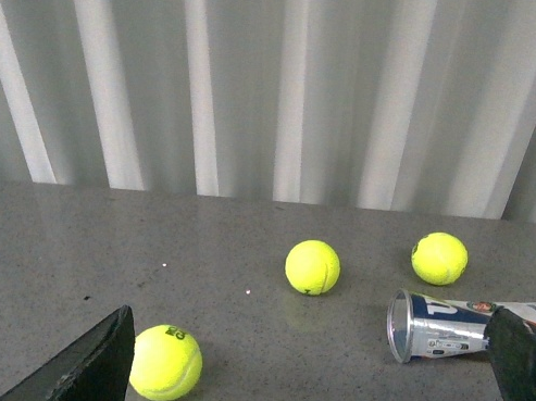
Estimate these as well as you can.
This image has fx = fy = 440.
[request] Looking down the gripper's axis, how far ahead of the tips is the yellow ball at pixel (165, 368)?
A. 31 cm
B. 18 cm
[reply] B
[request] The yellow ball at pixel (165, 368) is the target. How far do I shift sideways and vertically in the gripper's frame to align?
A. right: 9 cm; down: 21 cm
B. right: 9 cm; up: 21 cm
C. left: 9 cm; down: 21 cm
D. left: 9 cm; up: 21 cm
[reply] C
